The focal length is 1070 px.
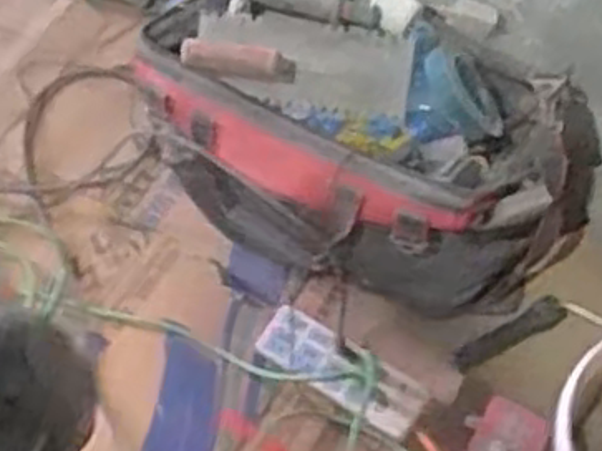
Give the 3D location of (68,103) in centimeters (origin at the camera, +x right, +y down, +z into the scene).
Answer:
(-33.9, -17.8, 156.8)

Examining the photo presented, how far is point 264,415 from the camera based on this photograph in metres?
1.336

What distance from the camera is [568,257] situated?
1.358 meters

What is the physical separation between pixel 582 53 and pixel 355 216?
34.6 cm

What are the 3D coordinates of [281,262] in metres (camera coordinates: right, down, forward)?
(-0.026, 0.049, 1.412)

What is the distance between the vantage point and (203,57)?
1256mm

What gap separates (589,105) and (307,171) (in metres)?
0.389

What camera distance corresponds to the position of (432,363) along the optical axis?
137.3cm

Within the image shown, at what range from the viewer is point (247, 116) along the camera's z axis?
1249 mm

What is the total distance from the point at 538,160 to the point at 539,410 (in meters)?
0.305

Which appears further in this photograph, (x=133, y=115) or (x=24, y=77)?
(x=24, y=77)

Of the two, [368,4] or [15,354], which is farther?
[368,4]

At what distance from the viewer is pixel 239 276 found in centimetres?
143.6

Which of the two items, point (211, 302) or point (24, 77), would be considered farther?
point (24, 77)

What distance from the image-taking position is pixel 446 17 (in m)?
1.331

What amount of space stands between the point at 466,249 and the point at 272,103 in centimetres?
28.4

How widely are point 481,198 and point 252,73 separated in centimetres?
31.1

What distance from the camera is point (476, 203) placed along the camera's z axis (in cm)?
115.9

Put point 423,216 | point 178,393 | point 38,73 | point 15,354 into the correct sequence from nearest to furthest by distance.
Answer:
point 15,354
point 423,216
point 178,393
point 38,73

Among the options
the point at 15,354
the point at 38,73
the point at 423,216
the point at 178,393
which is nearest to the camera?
the point at 15,354

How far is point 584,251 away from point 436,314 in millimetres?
205

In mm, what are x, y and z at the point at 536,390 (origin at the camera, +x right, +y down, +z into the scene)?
(289, 202, 1312)

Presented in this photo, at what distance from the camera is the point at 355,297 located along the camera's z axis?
4.626 ft
